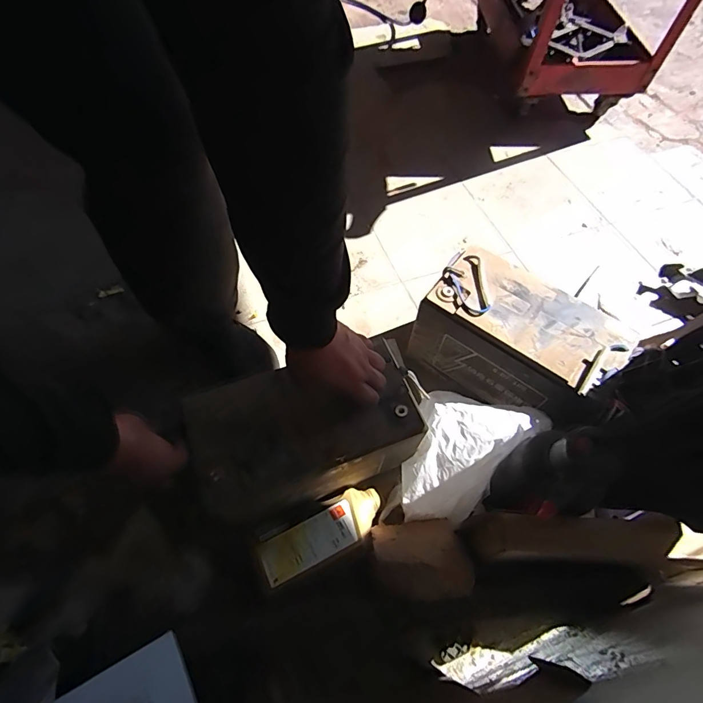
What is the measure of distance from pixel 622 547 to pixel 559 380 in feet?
0.762

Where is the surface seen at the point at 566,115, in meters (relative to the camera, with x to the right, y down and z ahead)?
(0.703, -0.770, 1.343)

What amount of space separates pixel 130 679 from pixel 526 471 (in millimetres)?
574

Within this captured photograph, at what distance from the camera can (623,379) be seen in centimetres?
70.3

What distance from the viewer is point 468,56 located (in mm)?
1434

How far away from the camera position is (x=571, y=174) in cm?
118.8

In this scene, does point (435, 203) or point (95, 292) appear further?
point (435, 203)

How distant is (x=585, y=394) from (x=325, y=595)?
19.85 inches

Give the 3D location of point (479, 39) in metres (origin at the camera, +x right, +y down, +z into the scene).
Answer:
(0.448, -1.093, 1.442)

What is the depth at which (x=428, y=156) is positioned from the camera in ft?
4.445

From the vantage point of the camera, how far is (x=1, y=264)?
2.720ft

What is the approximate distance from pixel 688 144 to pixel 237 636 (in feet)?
5.592

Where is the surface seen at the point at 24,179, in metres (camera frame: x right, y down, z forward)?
(-0.662, -0.349, 0.834)

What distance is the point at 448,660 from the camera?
61.0 centimetres

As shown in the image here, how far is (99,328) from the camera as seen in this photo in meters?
0.923

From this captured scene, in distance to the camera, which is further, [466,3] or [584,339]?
[466,3]

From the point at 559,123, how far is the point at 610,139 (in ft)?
0.558

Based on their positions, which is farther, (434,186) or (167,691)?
(434,186)

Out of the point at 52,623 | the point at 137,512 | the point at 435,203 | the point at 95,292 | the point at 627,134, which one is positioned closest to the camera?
the point at 52,623

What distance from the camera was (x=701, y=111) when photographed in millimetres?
1345

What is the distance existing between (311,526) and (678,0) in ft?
8.292

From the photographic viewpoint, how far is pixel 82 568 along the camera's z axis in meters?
0.650

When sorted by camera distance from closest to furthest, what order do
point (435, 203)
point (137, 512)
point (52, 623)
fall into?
point (52, 623), point (137, 512), point (435, 203)
